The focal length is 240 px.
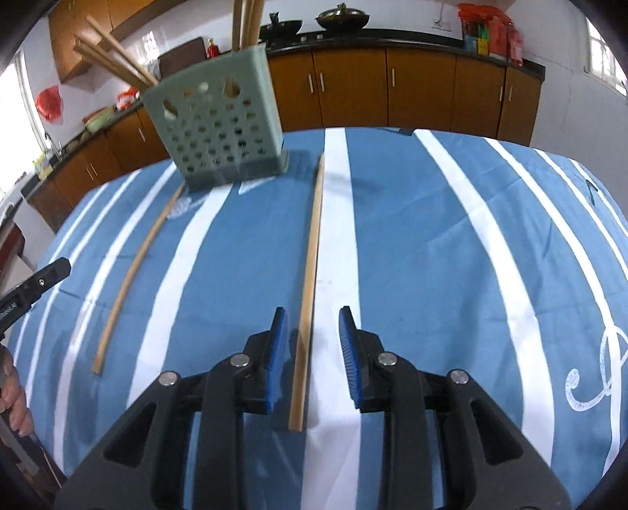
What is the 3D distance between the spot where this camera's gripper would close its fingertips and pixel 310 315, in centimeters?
1.0

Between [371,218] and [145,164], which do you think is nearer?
[371,218]

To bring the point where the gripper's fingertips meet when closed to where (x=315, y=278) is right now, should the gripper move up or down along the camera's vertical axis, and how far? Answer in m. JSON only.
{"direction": "up", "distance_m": 0.021}

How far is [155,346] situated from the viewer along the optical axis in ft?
0.450

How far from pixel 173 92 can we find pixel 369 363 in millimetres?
257

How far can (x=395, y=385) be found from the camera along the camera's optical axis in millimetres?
64

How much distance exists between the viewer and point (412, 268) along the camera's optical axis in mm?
152

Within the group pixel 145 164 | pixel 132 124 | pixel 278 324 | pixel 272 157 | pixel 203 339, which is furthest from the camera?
pixel 145 164

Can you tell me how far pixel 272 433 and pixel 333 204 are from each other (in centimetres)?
17.6

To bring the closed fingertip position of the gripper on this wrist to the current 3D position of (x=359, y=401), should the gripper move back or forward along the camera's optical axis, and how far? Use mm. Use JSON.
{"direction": "back", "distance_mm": 64}

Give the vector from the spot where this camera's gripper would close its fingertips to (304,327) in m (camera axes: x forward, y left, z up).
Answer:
(0.004, 0.006, -0.004)

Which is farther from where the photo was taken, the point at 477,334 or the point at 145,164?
the point at 145,164

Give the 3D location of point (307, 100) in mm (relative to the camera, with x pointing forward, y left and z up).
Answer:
(1082, 28, 821)

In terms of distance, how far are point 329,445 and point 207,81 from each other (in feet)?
0.914

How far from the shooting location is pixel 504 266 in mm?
138

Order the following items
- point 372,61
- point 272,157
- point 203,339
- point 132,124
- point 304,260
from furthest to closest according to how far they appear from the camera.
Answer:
point 132,124 > point 372,61 > point 272,157 > point 304,260 > point 203,339

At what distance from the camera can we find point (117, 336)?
0.144m

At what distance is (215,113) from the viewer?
18.8cm

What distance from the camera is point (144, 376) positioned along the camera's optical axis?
122mm

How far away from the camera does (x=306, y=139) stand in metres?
0.299

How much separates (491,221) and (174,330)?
269 mm

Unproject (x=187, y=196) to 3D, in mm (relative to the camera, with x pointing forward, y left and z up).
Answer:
(256, 151, 71)

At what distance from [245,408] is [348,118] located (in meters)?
1.379

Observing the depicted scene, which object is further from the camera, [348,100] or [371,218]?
[348,100]

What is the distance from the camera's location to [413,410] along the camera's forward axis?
2.09 inches

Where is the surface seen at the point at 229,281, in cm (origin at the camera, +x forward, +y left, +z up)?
(16.6, 6.0, -1.8)

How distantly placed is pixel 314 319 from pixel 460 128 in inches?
61.34
